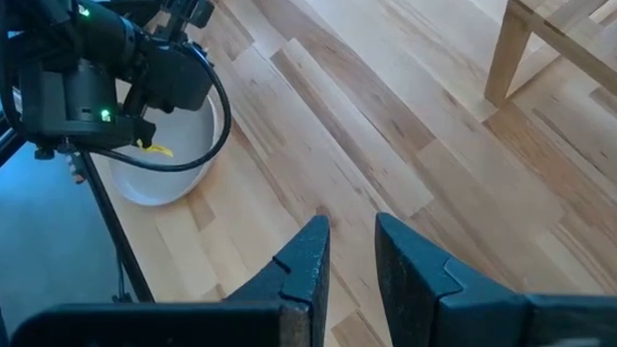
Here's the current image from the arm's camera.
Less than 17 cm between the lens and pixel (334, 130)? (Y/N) N
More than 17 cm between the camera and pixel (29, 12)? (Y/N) Y
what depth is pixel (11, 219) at 197.6 cm
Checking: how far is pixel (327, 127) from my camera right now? 43.0 cm
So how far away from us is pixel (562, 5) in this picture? 20.6 cm
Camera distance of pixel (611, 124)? 32.7 cm
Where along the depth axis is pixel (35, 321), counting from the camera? 3.6 cm
